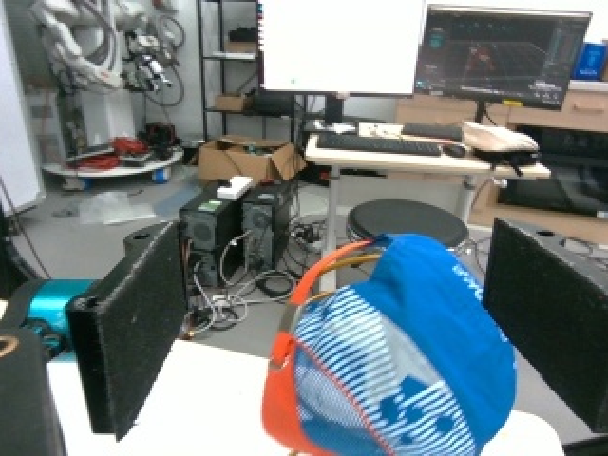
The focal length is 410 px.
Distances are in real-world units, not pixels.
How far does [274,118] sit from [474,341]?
3001mm

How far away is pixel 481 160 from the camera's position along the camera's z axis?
4.661 ft

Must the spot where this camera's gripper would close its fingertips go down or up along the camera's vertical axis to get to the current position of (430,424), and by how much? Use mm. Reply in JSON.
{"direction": "down", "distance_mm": 95}

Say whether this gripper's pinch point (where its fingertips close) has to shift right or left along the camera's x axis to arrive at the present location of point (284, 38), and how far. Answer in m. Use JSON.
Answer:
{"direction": "left", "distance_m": 0.081}

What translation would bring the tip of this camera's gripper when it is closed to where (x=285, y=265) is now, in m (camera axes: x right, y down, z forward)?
(-0.092, 0.167, 1.836)

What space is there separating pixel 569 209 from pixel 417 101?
1.041 m

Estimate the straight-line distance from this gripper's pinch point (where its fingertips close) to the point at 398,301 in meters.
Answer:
0.133

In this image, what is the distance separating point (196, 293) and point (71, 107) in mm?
1854

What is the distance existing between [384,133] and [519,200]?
3.845ft

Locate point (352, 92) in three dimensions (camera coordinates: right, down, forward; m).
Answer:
(0.185, -0.523, 1.593)

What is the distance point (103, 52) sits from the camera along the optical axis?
2.488 m

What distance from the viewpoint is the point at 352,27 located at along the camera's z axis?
1.503 meters

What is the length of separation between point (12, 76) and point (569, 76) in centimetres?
233.8

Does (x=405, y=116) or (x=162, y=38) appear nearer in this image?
(x=405, y=116)

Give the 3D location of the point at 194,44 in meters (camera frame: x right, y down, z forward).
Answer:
(-0.796, -1.334, 2.968)

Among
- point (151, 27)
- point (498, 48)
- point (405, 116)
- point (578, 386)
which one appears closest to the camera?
point (578, 386)

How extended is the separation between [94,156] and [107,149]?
10.6 centimetres

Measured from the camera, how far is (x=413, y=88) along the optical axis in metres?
1.579

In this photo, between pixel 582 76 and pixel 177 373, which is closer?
pixel 177 373

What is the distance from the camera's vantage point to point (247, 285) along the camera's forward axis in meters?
1.770

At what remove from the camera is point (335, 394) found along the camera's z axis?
0.224 metres

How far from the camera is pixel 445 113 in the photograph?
7.329 ft

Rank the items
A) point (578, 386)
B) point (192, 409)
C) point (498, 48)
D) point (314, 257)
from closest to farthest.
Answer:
point (578, 386) < point (192, 409) < point (498, 48) < point (314, 257)

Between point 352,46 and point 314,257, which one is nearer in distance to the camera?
point 352,46

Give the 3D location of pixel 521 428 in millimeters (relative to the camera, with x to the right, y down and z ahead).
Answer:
(245, 227, 470)

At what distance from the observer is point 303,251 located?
2066 mm

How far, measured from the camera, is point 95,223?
88.66 inches
